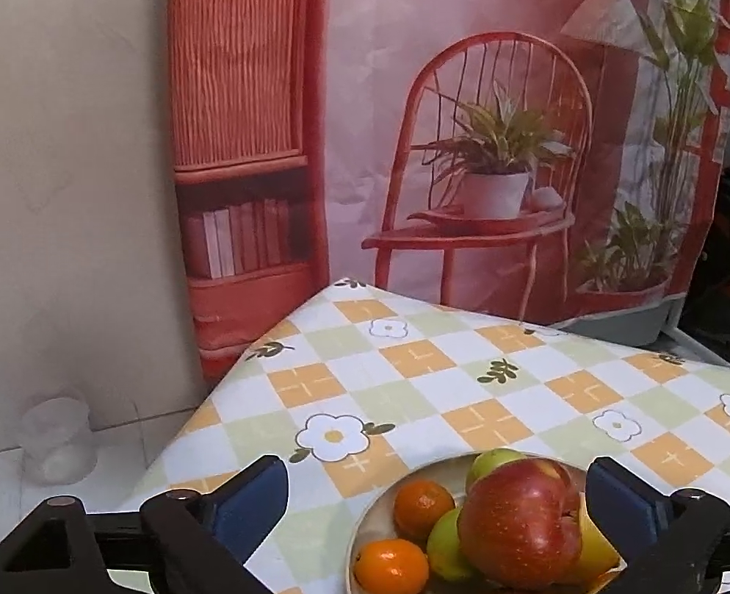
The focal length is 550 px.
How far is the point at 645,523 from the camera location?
0.300ft

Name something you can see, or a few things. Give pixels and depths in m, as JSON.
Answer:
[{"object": "checked tablecloth", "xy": [519, 383], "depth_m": 0.469}, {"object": "green fruit", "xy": [449, 545], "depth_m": 0.265}, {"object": "beige plate", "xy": [365, 526], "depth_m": 0.302}, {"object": "red apple", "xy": [519, 526], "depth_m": 0.216}]

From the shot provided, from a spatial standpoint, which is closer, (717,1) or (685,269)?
(717,1)

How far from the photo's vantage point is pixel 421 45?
751mm

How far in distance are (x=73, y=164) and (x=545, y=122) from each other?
84.8 centimetres

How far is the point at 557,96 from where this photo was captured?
0.882 meters

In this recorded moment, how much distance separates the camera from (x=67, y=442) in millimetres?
966

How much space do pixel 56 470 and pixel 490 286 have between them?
0.950 metres

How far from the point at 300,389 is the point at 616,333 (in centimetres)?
102.4

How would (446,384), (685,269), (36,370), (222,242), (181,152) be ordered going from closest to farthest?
(446,384) → (181,152) → (222,242) → (36,370) → (685,269)

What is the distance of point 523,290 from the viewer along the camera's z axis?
1.041 meters

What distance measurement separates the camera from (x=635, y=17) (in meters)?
0.864

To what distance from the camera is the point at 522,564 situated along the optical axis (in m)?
0.213

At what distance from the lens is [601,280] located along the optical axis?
1.136 metres

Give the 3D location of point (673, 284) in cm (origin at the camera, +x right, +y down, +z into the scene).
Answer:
(78.1, -4.3, 124.8)

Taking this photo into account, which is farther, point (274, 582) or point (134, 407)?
point (134, 407)

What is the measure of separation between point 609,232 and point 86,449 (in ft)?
3.912

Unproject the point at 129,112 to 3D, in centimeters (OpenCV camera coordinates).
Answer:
(-42.9, -33.2, 88.8)
